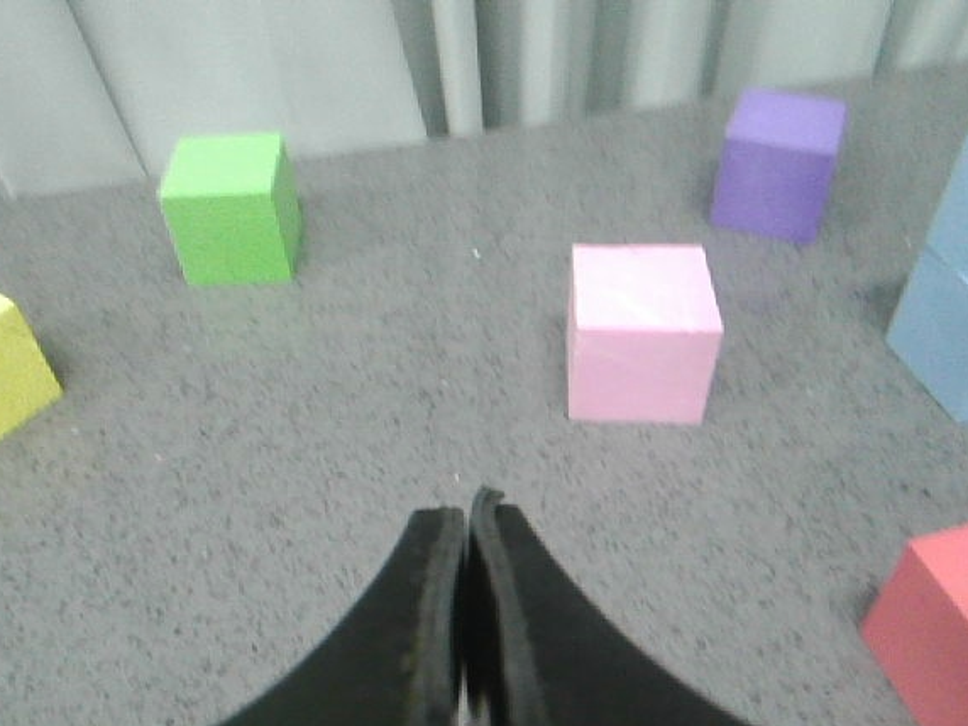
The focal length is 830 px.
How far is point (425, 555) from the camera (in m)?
0.102
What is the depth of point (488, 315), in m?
0.456
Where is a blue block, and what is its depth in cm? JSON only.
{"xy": [946, 330], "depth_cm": 38.4}
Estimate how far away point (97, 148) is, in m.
0.549
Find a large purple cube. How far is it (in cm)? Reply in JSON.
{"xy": [781, 144], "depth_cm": 45.6}
